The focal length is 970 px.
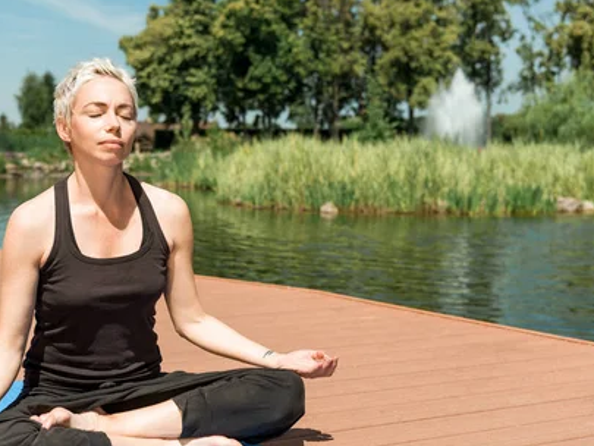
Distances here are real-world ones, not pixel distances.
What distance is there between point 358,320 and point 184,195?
739 inches

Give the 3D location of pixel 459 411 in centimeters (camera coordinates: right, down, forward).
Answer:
(57, 66, 338)

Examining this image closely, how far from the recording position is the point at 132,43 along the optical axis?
46131mm

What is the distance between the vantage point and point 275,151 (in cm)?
1996

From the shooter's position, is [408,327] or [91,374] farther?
[408,327]

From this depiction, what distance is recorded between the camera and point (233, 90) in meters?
44.8

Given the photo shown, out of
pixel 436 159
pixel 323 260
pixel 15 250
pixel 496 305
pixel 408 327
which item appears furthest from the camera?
pixel 436 159

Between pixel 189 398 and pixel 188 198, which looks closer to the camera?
pixel 189 398

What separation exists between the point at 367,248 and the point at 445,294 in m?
3.77

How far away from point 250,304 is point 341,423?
296 cm

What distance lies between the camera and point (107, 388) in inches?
106

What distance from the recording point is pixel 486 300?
8.85 m

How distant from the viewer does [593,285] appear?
983cm

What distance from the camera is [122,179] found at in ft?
9.09

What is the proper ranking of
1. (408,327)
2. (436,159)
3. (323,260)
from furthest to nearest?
(436,159) → (323,260) → (408,327)

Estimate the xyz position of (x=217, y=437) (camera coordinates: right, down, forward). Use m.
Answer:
(-0.22, 0.60, 2.68)

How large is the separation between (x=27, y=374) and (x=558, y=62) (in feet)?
136

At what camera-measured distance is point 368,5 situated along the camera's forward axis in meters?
42.2

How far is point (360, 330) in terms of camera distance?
508cm

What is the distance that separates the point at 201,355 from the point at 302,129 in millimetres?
41894

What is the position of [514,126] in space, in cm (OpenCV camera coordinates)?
(628, -278, 2841)

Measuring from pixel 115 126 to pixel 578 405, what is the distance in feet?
6.47

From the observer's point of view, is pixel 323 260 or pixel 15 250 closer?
pixel 15 250
